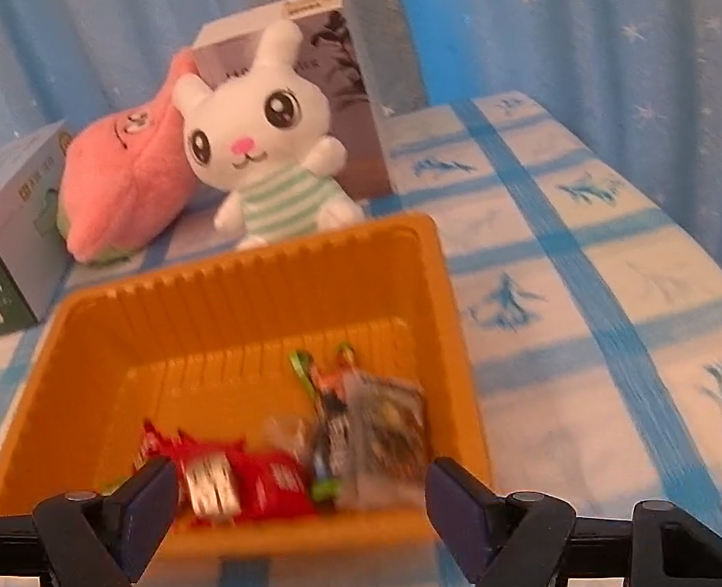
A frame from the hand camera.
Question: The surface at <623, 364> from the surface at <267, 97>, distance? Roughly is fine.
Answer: 12 in.

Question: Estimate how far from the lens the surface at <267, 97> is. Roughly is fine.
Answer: 17 in.

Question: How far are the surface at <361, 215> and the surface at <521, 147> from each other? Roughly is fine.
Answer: 9 in.

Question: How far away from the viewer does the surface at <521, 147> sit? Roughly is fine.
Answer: 22 in.

